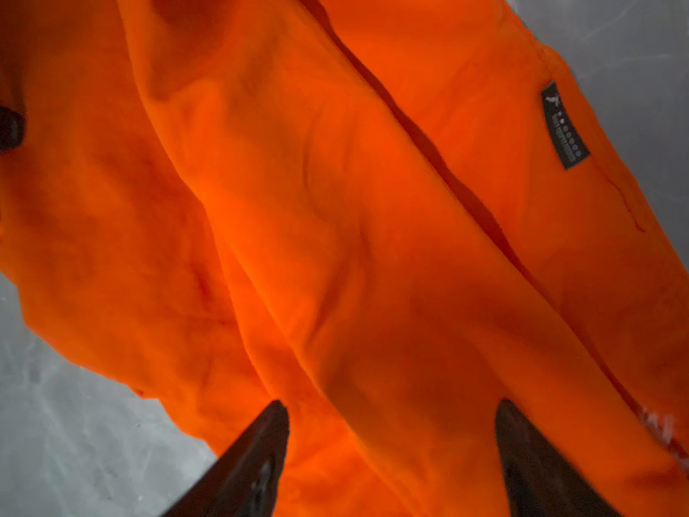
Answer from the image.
> Please report the distance between the lens and pixel (231, 112). Use inches.
5
> Is the distance from the camera to pixel (251, 483) greater than the distance to pixel (323, 70)? Answer yes or no.
No.
> Give me the range from the camera to pixel (539, 269). Use inches.
5
